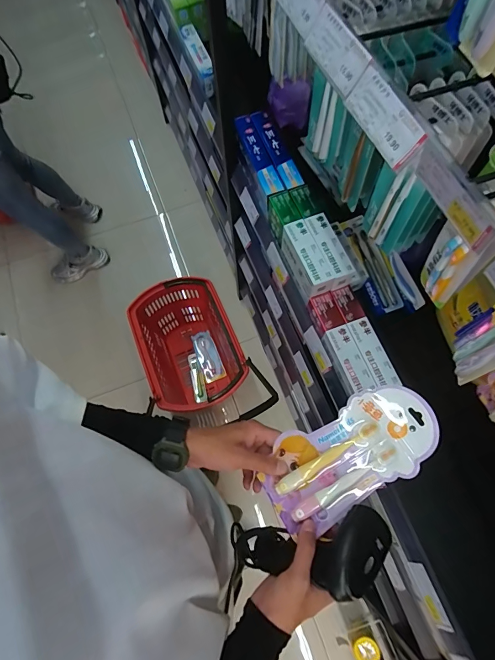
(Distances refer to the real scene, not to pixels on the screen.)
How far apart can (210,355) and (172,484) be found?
1.070 meters

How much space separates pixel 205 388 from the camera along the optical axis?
1439 millimetres

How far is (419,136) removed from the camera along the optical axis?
1.054 ft

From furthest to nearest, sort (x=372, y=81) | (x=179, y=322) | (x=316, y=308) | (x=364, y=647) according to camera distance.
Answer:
(x=179, y=322)
(x=364, y=647)
(x=316, y=308)
(x=372, y=81)

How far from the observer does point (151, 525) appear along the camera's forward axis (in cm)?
34.8

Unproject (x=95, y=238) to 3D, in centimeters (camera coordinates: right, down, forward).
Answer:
(-73.9, -44.8, 176.8)

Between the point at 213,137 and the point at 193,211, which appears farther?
the point at 193,211

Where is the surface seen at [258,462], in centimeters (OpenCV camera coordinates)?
(1.3, 15.9, 43.4)

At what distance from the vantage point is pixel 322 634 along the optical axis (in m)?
1.234

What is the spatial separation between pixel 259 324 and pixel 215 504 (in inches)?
40.57

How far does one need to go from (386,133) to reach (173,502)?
1.451 ft

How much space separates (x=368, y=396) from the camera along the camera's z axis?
1.474 ft

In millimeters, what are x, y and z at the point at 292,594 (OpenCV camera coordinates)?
(47, 271, 372)

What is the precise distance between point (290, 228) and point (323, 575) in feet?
1.901

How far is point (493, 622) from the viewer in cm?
63.4

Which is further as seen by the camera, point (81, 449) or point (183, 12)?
point (183, 12)

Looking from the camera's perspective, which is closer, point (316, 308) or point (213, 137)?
point (316, 308)

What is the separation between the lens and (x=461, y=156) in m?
0.408

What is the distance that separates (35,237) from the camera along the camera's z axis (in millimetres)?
1671

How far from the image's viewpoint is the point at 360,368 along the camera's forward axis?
684mm

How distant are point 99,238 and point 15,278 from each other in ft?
1.340

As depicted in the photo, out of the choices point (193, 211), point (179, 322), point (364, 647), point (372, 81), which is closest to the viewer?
point (372, 81)

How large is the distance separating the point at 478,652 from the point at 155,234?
1.775m
